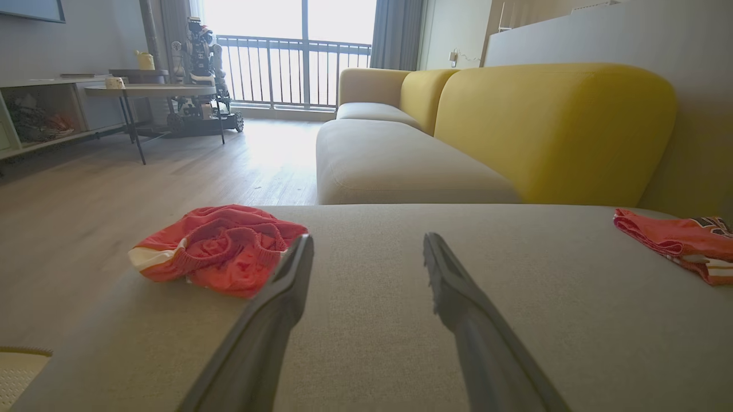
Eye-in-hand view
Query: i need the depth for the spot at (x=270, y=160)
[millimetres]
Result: The depth is 2069 mm.
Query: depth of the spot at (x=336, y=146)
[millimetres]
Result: 1074 mm or so.
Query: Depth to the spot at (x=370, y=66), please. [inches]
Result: 138.9 in or so.
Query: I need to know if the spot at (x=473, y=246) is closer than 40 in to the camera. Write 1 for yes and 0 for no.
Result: 1
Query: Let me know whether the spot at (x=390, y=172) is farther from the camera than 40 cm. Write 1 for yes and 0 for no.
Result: 1
